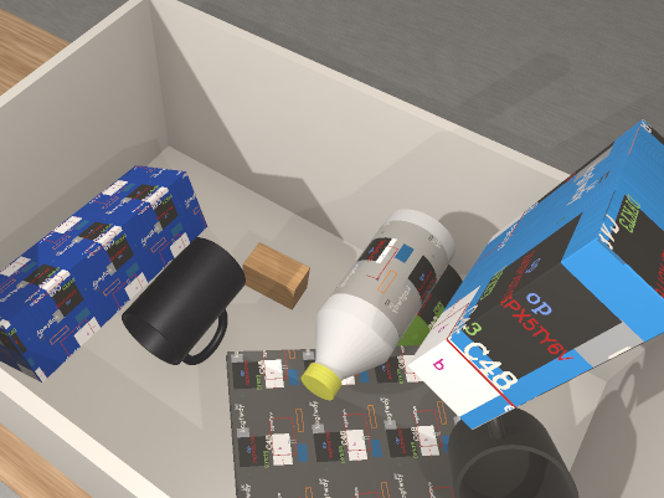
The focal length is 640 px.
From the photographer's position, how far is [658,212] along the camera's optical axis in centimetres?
40.7

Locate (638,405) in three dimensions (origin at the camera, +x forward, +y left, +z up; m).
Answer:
(0.561, -0.249, -0.129)

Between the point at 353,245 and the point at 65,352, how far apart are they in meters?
0.361

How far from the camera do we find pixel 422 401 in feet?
1.840

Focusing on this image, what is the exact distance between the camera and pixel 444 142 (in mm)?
583

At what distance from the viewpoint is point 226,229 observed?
75.2 cm

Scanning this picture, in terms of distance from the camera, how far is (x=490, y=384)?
1.341 feet

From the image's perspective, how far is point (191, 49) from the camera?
666 mm

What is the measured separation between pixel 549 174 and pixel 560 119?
1.409 m

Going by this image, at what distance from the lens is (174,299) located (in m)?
0.575

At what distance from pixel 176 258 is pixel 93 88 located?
199 millimetres

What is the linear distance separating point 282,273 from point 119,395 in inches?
8.24

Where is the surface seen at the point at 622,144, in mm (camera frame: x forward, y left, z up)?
(483, -202, 73)

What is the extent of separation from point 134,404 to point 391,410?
0.839 feet

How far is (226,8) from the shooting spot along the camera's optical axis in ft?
6.615

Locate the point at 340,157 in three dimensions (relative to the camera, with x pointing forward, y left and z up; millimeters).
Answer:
(665, -7, 94)

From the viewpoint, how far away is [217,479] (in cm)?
58.3
